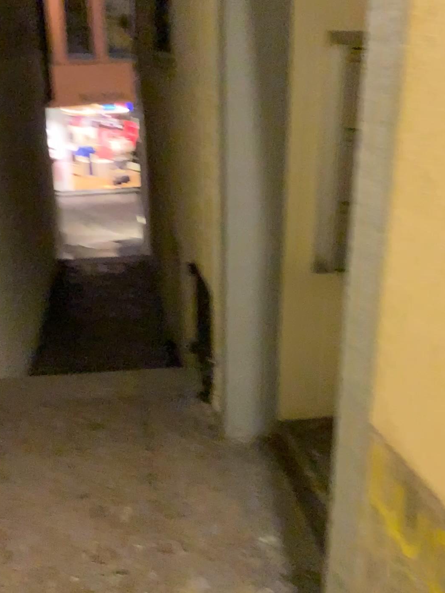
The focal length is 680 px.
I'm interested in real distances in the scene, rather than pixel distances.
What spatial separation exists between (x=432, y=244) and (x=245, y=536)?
1.91 m

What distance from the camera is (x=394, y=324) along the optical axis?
1.27 m

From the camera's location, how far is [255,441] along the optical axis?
3.34 metres

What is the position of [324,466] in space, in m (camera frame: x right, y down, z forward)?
(0.44, 0.74, 2.91)

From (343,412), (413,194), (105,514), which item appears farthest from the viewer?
(105,514)

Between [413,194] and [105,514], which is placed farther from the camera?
[105,514]

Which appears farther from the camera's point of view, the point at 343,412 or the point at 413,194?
the point at 343,412

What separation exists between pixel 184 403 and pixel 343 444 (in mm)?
2192

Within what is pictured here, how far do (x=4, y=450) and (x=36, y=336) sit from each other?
1.34 m

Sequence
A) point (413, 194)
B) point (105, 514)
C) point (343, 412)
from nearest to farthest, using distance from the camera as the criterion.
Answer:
1. point (413, 194)
2. point (343, 412)
3. point (105, 514)

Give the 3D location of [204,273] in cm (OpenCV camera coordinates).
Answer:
(-9, -11, 340)

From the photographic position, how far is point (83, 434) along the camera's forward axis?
134 inches

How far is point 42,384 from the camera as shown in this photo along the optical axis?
3.93 meters

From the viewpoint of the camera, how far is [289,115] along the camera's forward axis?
9.41 ft

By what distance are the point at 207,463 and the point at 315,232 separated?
1.19 metres

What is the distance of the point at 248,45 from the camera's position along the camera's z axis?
2.73 m

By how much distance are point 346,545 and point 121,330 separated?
3.16 m

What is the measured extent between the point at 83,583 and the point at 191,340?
192cm

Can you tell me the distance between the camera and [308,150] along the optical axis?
2.88 meters

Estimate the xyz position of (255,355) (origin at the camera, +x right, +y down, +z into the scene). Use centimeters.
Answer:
(16, 29, 325)

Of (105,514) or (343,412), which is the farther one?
(105,514)

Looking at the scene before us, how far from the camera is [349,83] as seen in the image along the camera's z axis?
269 cm

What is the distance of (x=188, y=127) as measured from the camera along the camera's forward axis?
3345 millimetres
